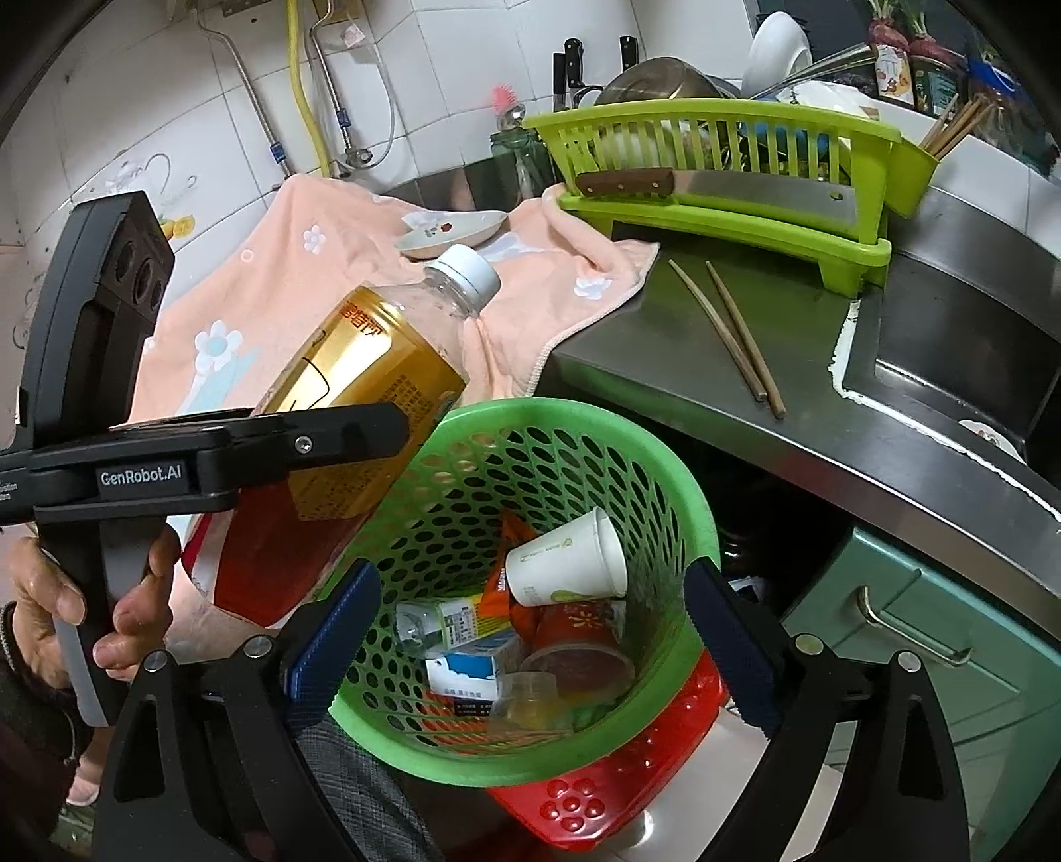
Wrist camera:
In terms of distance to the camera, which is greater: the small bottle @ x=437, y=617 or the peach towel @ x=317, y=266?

I'd go with the peach towel.

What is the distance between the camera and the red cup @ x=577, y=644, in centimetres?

Its depth is about 27.6 cm.

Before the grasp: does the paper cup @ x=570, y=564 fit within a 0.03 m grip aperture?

No

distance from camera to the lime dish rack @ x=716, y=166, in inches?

Somewhere near 11.3 in.

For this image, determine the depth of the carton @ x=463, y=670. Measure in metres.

Somewhere near 0.287 m.

